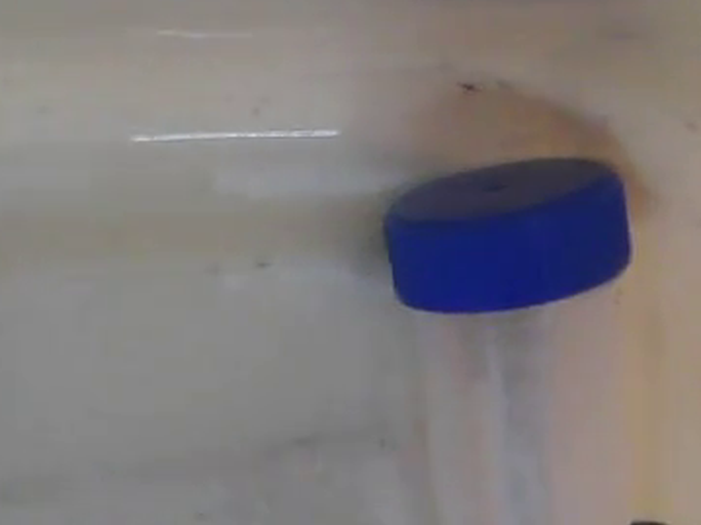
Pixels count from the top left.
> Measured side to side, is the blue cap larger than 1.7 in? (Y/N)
N.
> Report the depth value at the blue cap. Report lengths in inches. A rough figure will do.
5 in.
